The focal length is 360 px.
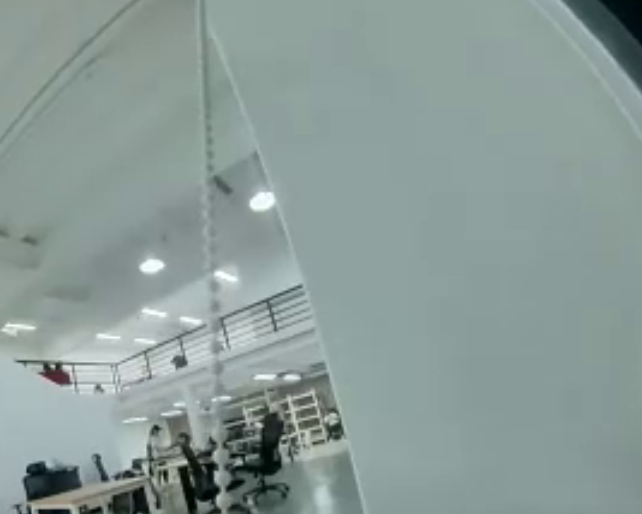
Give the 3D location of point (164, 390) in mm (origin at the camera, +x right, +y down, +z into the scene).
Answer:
(-1960, 1635, 4053)

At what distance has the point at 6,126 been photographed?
48.22 inches

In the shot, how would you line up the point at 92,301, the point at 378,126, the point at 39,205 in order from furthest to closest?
the point at 92,301
the point at 39,205
the point at 378,126

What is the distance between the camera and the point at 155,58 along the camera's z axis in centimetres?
136.3

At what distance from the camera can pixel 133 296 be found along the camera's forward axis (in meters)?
3.70

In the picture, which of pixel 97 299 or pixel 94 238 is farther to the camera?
pixel 97 299

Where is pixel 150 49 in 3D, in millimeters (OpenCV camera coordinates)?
(-616, -861, 1319)

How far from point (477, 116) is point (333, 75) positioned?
0.10 m

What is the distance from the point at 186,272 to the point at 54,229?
192.9cm

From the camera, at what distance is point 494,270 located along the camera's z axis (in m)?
0.19

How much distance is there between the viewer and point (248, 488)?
3.42 meters

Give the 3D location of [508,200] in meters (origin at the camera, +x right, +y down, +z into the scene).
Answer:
(0.098, -0.032, 0.193)

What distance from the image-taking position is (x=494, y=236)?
0.19 metres

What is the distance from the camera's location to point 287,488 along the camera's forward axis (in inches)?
128.18

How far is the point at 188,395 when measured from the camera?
4.12 metres

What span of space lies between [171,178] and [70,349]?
338.9cm

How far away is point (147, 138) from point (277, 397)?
3839mm

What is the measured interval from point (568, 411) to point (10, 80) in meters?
1.78

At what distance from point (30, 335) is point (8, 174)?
312.4cm

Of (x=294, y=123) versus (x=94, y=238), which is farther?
(x=94, y=238)

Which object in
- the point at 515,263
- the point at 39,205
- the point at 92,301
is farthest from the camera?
the point at 92,301

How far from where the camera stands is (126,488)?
234.0cm

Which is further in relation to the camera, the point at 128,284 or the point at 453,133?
the point at 128,284
